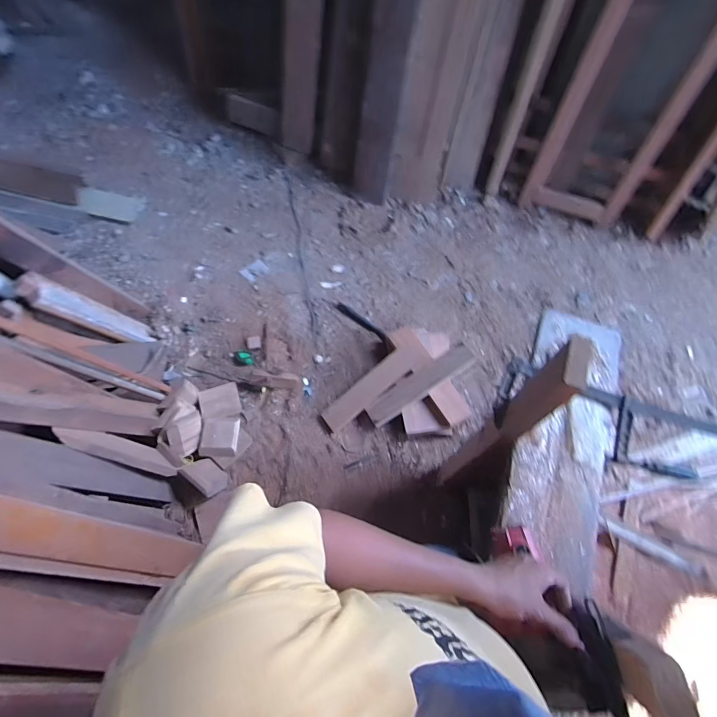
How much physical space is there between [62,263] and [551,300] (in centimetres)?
198.9

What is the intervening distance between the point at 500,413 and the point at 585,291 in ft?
4.256

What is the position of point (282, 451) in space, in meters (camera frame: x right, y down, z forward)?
(-0.290, 0.353, 1.518)

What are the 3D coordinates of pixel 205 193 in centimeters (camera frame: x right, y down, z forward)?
(-82.9, -89.4, 216.6)

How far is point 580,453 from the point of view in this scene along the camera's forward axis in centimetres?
88.0

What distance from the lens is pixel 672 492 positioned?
1.298 meters

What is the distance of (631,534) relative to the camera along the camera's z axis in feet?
3.921

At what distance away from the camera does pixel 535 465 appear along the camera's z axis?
871 millimetres

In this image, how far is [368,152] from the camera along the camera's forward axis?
2.038m

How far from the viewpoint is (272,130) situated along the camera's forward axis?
2321mm

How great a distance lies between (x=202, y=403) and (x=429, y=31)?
5.919 ft

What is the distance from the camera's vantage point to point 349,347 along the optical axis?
1.762 m

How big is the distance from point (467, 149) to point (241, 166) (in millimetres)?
1268

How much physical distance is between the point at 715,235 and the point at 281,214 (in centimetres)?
222.6

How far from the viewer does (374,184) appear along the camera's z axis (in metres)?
2.122

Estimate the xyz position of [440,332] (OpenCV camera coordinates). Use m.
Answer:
(0.371, -0.118, 1.800)

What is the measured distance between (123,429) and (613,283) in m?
2.154

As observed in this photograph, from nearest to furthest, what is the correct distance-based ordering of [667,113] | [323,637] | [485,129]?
[323,637], [667,113], [485,129]

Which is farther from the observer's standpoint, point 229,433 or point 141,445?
point 229,433

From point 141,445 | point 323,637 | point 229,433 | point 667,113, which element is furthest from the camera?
point 667,113

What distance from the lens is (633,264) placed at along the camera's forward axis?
6.387 feet

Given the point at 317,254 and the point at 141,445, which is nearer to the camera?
the point at 141,445
